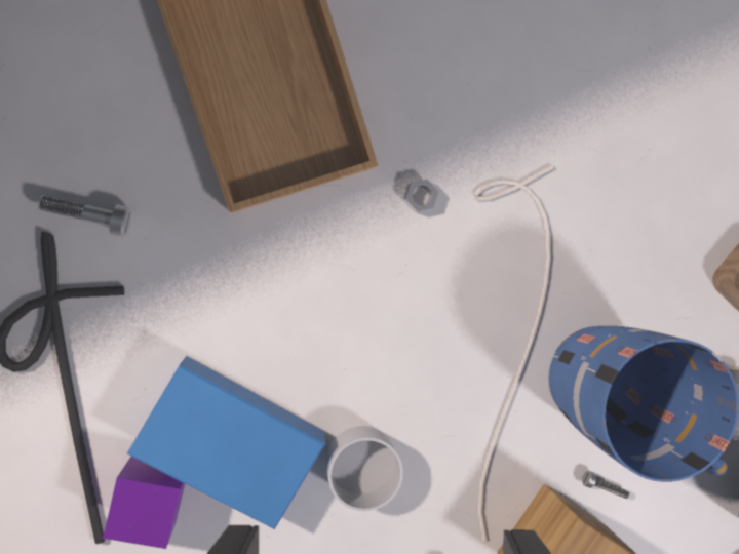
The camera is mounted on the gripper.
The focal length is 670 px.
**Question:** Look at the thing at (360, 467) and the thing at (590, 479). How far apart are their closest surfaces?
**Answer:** 133 mm

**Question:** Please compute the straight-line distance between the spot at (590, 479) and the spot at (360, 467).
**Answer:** 160 mm

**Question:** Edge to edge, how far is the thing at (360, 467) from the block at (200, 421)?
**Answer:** 10 mm

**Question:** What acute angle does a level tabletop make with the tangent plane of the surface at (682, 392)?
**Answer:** 86 deg

